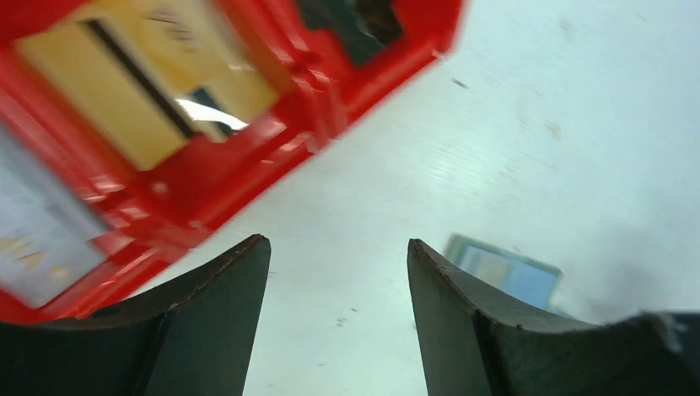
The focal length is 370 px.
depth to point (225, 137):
25.4 centimeters
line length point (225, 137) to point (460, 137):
20.5 centimeters
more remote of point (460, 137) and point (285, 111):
point (460, 137)
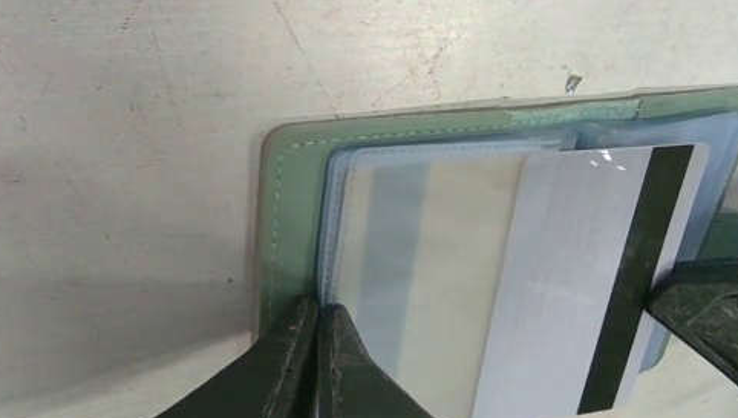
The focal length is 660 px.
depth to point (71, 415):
13.7 centimeters
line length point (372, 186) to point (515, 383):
8.9 centimeters
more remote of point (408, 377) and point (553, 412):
point (553, 412)
